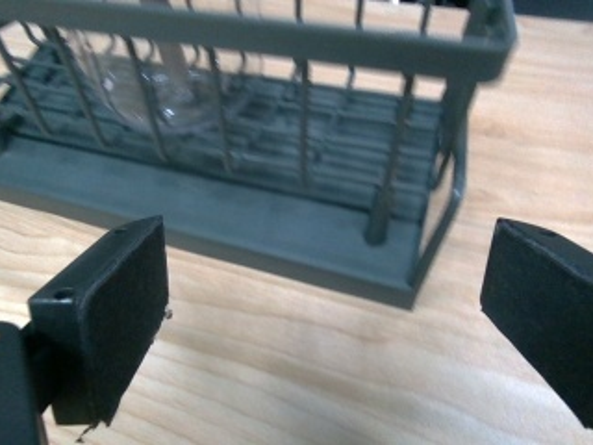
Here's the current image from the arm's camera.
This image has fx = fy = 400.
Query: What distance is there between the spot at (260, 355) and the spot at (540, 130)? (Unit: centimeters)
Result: Close to 21.1 cm.
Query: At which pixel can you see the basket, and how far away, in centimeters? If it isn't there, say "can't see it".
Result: (282, 223), 16.7 cm
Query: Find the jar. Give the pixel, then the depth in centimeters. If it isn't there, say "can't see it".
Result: (143, 75), 12.6 cm
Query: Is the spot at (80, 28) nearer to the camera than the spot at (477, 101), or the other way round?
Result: The spot at (80, 28), by the look of it.
